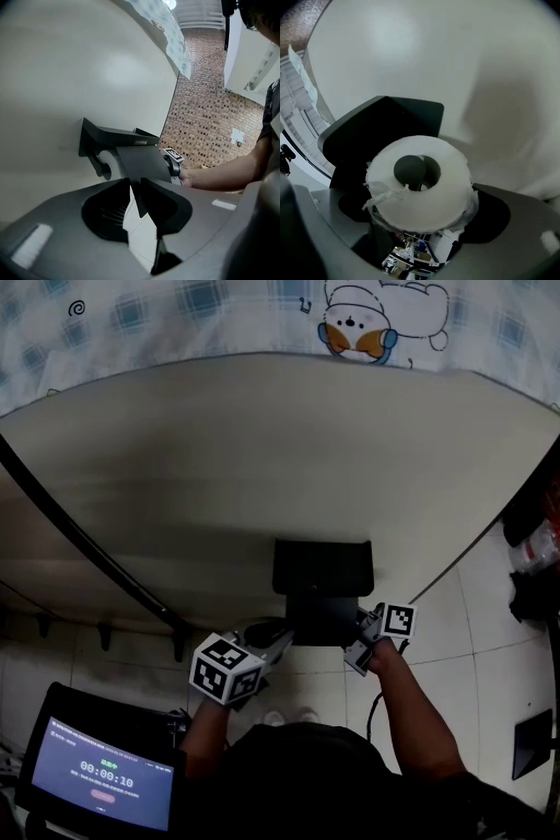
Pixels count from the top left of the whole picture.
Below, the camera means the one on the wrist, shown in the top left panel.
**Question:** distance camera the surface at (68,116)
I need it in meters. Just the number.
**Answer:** 0.13

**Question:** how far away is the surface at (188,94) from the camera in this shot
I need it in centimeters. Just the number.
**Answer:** 199

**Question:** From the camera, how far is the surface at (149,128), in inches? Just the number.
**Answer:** 14

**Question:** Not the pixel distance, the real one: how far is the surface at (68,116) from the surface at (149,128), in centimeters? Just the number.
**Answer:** 29

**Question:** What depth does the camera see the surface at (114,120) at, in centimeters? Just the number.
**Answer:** 21

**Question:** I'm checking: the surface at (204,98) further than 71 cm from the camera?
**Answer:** Yes

